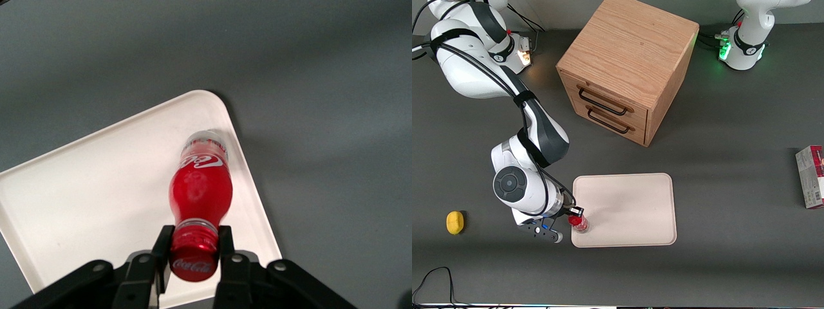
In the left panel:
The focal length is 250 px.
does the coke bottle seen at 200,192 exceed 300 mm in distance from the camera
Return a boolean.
False
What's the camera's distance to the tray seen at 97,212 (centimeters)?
Around 33.9 cm.
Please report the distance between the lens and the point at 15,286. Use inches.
Around 14.8 in.
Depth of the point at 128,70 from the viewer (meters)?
Around 0.303 m.
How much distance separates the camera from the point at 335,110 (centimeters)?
Around 28.5 cm.
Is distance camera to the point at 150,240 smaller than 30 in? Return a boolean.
True
